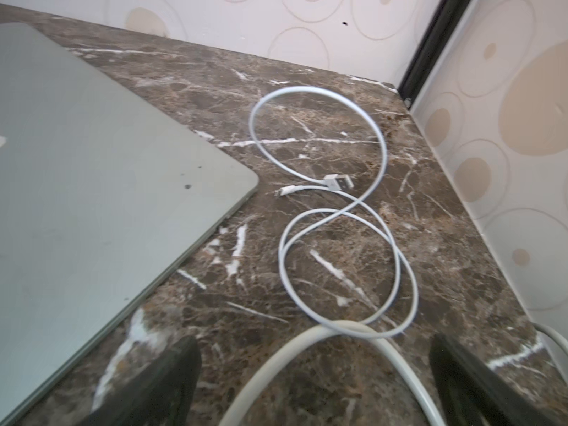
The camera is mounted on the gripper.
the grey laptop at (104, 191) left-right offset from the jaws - Left: 14.2 cm
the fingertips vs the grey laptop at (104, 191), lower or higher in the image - Lower
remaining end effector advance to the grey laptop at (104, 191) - 8.4 cm
